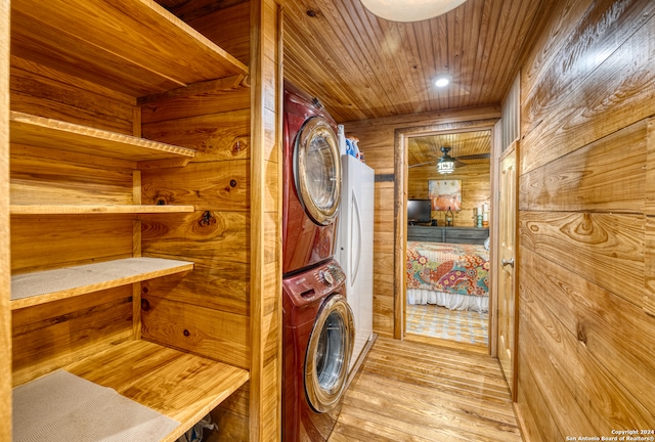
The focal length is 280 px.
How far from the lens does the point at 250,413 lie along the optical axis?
117 cm

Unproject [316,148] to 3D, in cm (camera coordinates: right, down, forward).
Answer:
(-6, -41, 160)

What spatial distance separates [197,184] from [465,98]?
2421 mm

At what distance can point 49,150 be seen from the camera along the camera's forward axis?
1.08 meters

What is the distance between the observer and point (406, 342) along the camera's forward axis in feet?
9.87

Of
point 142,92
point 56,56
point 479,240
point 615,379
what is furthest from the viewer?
point 479,240

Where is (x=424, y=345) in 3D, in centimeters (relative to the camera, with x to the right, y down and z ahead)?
(100, 129, 295)

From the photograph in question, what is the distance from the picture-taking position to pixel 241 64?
3.61 ft

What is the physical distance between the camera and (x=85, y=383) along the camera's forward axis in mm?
1022

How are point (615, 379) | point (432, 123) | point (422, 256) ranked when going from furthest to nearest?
1. point (422, 256)
2. point (432, 123)
3. point (615, 379)

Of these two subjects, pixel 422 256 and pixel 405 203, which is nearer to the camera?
pixel 405 203

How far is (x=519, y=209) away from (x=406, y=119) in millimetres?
1574

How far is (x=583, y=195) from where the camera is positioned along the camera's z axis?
1.01m

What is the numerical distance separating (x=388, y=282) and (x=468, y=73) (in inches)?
80.8

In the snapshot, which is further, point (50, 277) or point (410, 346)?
point (410, 346)

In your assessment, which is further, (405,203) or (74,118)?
(405,203)

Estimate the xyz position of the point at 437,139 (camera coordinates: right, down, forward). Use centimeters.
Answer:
(189, -140, 489)

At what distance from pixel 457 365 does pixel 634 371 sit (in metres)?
2.08

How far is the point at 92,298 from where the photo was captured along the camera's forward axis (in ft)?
4.01

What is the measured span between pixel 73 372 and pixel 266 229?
35.8 inches

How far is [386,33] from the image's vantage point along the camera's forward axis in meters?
1.59

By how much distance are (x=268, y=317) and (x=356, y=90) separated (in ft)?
6.45

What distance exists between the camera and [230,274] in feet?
3.96
